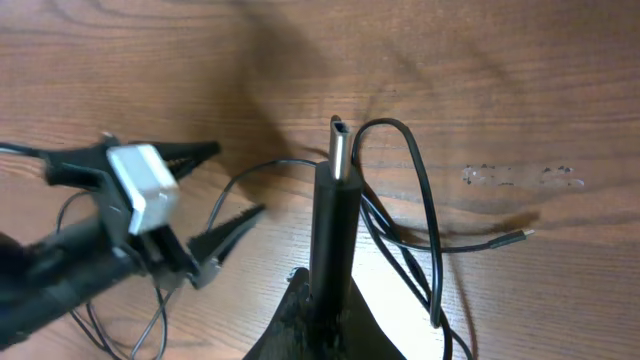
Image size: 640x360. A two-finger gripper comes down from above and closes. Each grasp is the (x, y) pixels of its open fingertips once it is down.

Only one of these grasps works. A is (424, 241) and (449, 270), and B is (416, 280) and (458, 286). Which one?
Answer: B

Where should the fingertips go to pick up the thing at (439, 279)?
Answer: [[418, 255], [456, 256]]

